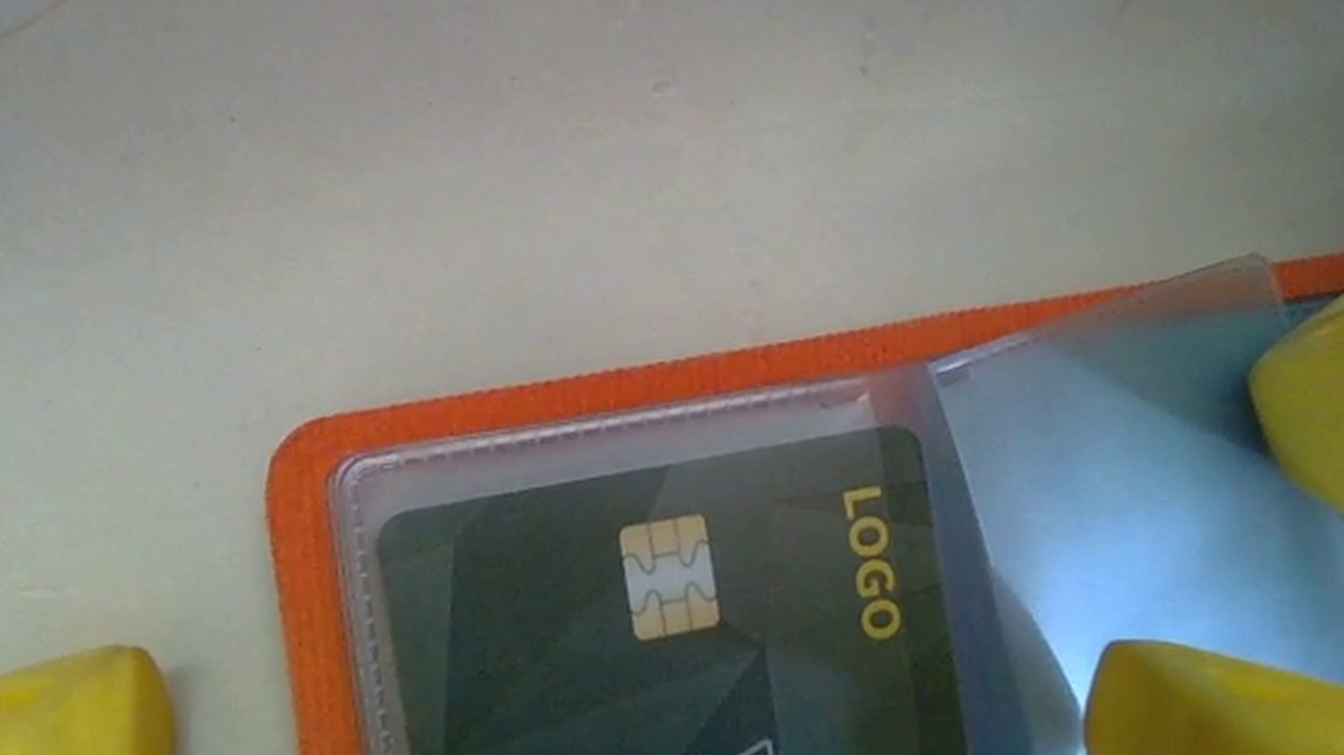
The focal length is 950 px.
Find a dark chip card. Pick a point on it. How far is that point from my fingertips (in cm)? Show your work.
Where the fingertips would meet: at (625, 694), depth ≈ 9.4 cm
Dark chip card: at (681, 681), depth ≈ 9.9 cm
Forward = object depth - fingertip depth = 9.9 - 9.4 = 0.5 cm
Right of the fingertips ≈ 0.6 cm
Down from the fingertips ≈ 0.1 cm
Straight-line distance = sqrt(forward^2 + right^2 + down^2) = sqrt(0.5^2 + 0.6^2 + 0.1^2) = 0.8 cm
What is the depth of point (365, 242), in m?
0.102
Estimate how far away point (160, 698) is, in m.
0.094
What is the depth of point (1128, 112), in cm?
11.4
